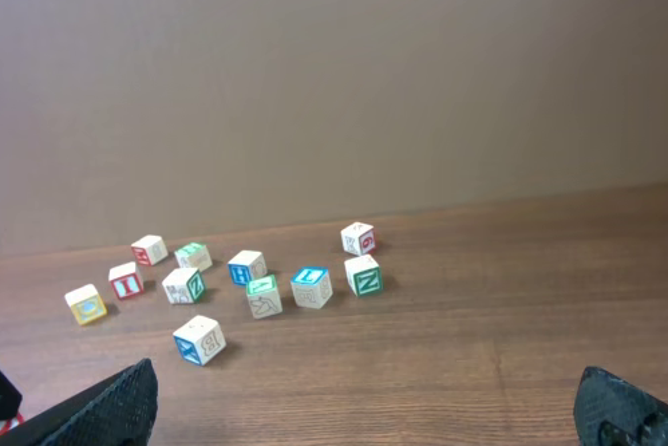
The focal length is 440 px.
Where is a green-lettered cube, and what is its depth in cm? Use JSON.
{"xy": [363, 268], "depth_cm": 45.1}
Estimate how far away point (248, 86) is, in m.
0.569
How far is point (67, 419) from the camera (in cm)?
6.8
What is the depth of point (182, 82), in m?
0.570
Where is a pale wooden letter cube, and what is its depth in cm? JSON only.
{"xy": [149, 248], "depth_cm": 58.8}
